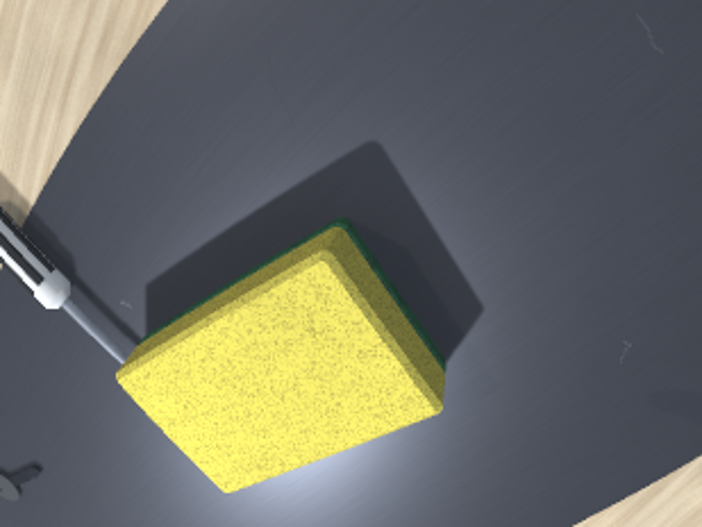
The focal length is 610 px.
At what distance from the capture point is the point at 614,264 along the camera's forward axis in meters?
0.165

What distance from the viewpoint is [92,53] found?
0.551 ft

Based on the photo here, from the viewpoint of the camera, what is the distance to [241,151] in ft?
0.566

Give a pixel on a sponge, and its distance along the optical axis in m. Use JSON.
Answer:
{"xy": [289, 364], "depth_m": 0.172}

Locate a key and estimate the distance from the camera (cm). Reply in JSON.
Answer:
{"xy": [12, 482], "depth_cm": 27.5}

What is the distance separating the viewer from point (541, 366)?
0.186m

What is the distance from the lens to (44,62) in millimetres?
172

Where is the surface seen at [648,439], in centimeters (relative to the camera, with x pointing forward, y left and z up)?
(19.1, -10.5, -6.2)

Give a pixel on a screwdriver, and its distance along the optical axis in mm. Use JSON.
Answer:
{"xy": [32, 269], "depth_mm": 194}

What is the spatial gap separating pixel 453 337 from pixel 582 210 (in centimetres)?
5.7

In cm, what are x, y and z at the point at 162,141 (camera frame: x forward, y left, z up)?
(17.6, 5.7, 3.7)

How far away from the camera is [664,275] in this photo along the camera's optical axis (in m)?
0.163

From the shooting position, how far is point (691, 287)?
163 millimetres

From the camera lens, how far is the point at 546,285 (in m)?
0.173
